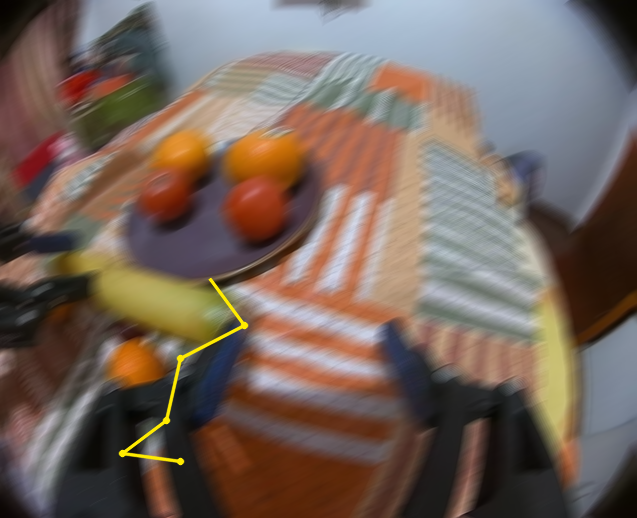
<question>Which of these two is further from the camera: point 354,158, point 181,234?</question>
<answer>I think point 354,158.</answer>
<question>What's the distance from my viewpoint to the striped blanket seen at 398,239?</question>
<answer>Somewhere near 0.181 m.</answer>
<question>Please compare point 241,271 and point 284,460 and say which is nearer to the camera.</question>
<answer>Point 284,460 is closer to the camera.</answer>
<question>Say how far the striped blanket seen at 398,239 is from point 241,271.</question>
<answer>Around 0.118 m, point to point.</answer>
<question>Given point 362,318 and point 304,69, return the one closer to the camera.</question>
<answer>The nearer one is point 362,318.</answer>
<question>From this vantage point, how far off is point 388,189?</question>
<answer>About 0.220 m from the camera.</answer>
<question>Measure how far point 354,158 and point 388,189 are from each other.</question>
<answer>I'd say 0.061 m.</answer>
